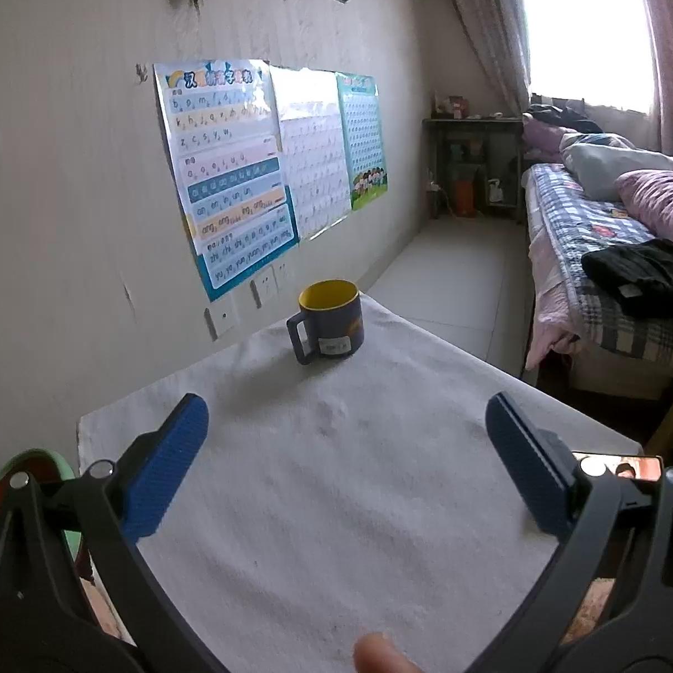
<question>Is the dark mug more than 7.3 centimetres wide, edge to edge?</question>
<answer>yes</answer>
<question>Can you tell how far the dark mug is from the camera? A rough figure will do.</question>
<answer>44 centimetres</answer>
